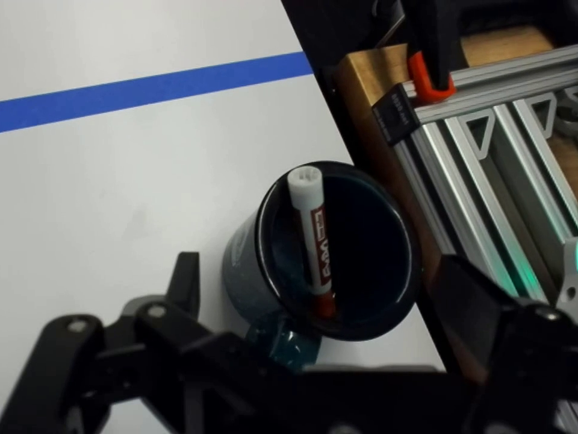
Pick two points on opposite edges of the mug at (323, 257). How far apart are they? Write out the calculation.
Actual size ≈ 12.5 cm
Opposite edges: (228, 297), (408, 223)
Size in the image = √((408 - 228)² + (297 - 223)²) = 195 px
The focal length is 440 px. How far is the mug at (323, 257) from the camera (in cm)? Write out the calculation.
Depth = focal length × actual size / size in the image = 440 × 12.5 / 195 = 28.2 cm
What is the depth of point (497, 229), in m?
0.322
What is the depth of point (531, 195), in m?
0.349
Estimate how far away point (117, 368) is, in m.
0.112
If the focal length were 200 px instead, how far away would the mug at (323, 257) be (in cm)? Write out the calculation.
Depth = focal length × actual size / size in the image = 200 × 12.5 / 195 = 12.8 cm
